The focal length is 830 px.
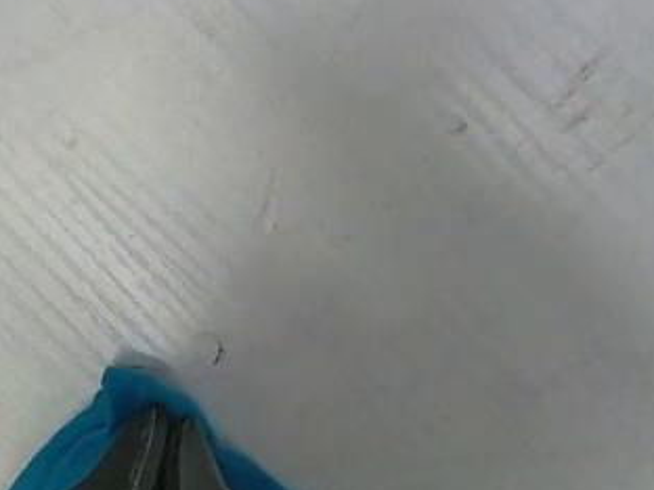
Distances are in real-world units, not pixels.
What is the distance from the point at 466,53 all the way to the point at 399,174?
2.0 centimetres

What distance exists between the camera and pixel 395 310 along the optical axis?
0.14m

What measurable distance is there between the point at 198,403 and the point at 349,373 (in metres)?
0.03

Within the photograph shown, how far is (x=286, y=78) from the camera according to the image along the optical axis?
0.13m

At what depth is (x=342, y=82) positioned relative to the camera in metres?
0.13

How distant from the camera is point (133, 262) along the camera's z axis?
14.2 cm

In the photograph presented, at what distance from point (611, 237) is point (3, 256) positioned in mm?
102

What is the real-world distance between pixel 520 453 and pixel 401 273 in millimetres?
39

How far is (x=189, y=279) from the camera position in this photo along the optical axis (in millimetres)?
142

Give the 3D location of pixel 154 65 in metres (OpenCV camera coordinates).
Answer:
(-0.028, -0.029, 0.134)

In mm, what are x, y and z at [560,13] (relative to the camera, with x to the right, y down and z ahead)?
(33, -33, 131)

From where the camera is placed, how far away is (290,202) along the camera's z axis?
13.8 centimetres

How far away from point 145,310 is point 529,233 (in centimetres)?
6.5

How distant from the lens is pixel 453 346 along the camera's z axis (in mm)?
143

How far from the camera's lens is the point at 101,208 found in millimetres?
140

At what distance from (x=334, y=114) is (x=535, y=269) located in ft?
0.13

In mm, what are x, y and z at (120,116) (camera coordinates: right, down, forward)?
(-34, -21, 136)

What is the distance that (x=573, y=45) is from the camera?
13.2 cm
